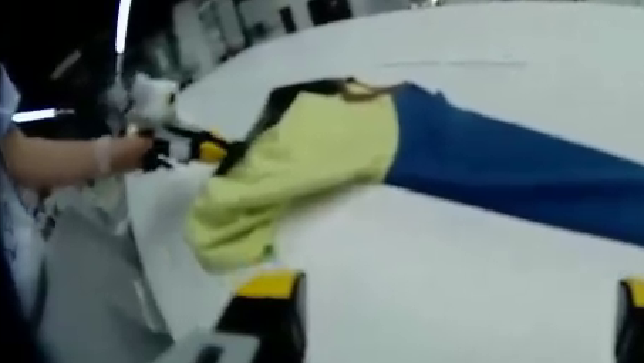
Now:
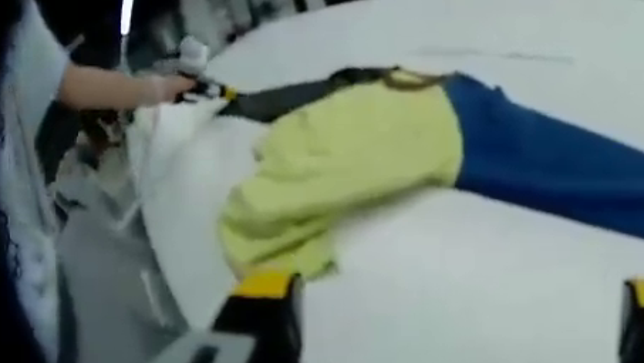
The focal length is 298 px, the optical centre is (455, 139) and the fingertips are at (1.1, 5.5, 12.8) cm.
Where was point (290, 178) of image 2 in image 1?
[246, 179]
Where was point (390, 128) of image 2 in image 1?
[338, 135]
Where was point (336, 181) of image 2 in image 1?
[283, 180]
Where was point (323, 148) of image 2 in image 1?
[276, 153]
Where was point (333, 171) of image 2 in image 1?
[282, 173]
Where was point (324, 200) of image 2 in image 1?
[267, 194]
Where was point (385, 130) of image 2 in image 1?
[334, 136]
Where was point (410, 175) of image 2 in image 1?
[346, 174]
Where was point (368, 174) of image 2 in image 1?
[309, 173]
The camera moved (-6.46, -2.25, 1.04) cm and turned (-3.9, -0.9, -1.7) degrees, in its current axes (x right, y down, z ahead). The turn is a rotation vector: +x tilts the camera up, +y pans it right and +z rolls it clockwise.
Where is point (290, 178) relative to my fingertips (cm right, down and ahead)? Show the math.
In image 1: (246, 179)
Lens distortion: too large to triangulate
Depth by eye ≈ 28.4 cm
Right of the camera ≈ -17.7 cm
Down from the camera ≈ 4.2 cm
Offset = (right, down, depth) − fingertips = (-17.7, 4.2, 28.4) − (1.1, 5.5, 12.8) = (-18.8, -1.3, 15.6) cm
If I closed now, would that point be between the fingertips? no
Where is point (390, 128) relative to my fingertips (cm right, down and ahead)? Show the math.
In image 1: (338, 135)
Lens distortion: too large to triangulate
Depth by eye ≈ 36.0 cm
Right of the camera ≈ -8.0 cm
Down from the camera ≈ -1.3 cm
Offset = (right, down, depth) − fingertips = (-8.0, -1.3, 36.0) − (1.1, 5.5, 12.8) = (-9.1, -6.8, 23.2) cm
If I closed now, would that point be between the fingertips? no
